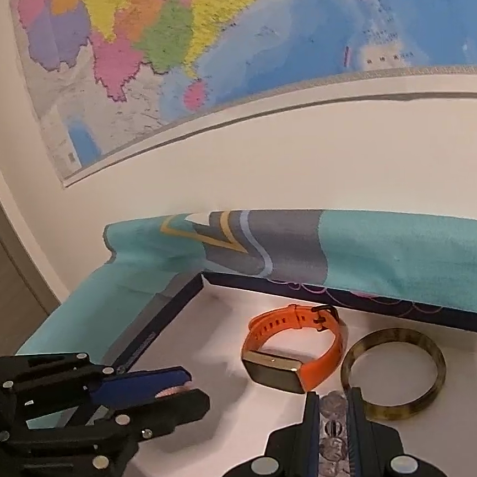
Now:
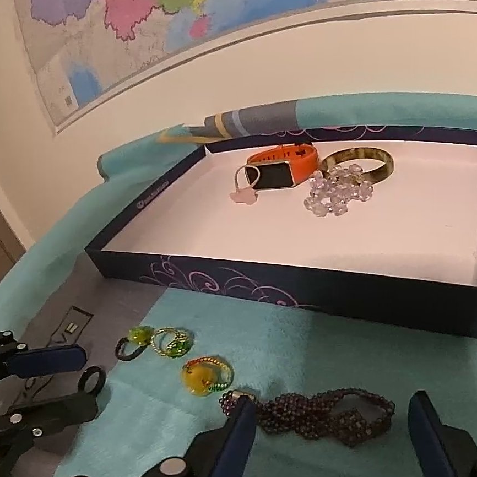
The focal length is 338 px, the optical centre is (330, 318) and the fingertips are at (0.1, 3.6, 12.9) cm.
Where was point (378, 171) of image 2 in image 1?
[423, 398]
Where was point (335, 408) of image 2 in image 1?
out of view
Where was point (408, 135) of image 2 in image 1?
[473, 324]
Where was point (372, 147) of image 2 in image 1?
[419, 332]
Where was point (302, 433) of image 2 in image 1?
out of view
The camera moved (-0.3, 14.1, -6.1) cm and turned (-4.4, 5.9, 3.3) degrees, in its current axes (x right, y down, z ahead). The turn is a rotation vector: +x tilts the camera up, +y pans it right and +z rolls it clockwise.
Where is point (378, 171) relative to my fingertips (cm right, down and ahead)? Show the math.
Match in image 1: (423, 398)
Lens distortion: too large to triangulate
Estimated depth ≈ 24.0 cm
Right of the camera ≈ 3.7 cm
Down from the camera ≈ -11.3 cm
From the fingertips = (right, down, depth) - fingertips = (3.7, -11.3, 24.0) - (0.1, 3.6, 12.9) = (3.6, -14.9, 11.1) cm
Would closing now pinch that exact spot? no
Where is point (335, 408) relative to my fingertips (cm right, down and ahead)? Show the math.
Match in image 1: out of view, so can't triangulate
Estimated depth ≈ 13.1 cm
Right of the camera = (x - centre x) * depth / focal length = (335 - 330) * 13.1 / 338 = 0.2 cm
Down from the camera = (y - centre y) * depth / focal length = (408 - 318) * 13.1 / 338 = 3.5 cm
From the fingertips = (right, down, depth) - fingertips = (0.2, 3.5, 13.1) - (0.1, 3.6, 12.9) = (0.1, -0.1, 0.2) cm
Would closing now pinch that exact spot? yes
